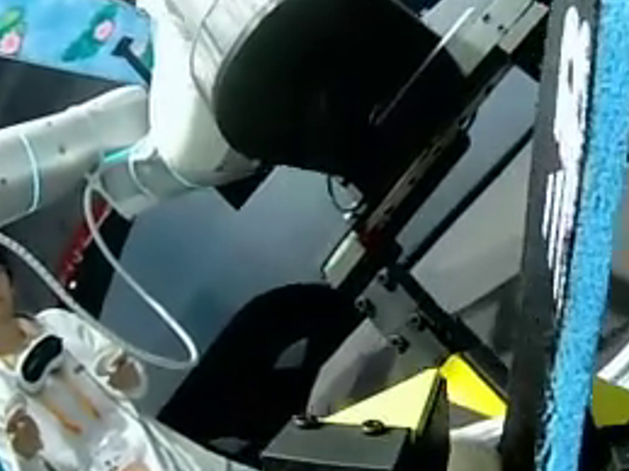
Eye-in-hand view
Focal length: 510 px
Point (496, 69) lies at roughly 16.3 cm from the camera.
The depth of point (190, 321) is 275.9 cm.
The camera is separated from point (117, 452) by 114.6 cm.
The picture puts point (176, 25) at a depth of 30.1 cm.
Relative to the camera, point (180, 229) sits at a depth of 273.1 cm.
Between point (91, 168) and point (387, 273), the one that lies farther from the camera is point (91, 168).
